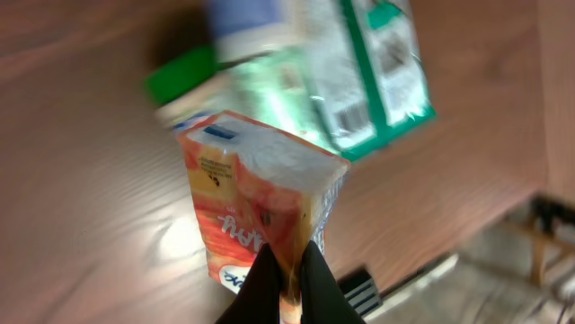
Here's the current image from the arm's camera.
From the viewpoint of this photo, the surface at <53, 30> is 24 cm away.
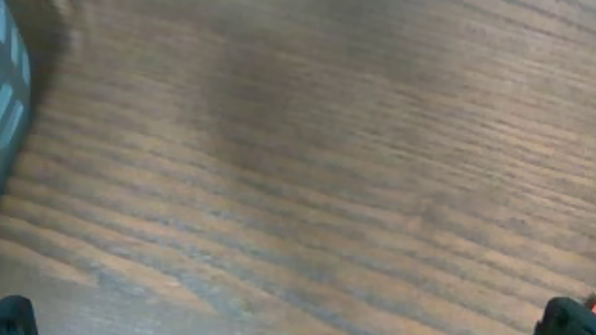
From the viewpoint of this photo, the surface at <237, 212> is 32 cm away.
